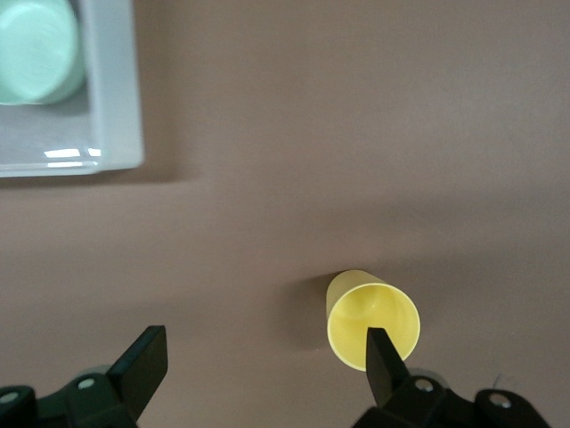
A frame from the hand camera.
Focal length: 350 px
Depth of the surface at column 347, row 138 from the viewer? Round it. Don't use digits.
Thirty-five centimetres.
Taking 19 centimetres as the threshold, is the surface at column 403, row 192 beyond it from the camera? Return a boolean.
True
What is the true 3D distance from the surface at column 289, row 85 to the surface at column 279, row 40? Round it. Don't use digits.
Four centimetres.
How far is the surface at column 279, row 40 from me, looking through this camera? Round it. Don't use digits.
Thirty-three centimetres.
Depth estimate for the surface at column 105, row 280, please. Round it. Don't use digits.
Thirty-five centimetres.
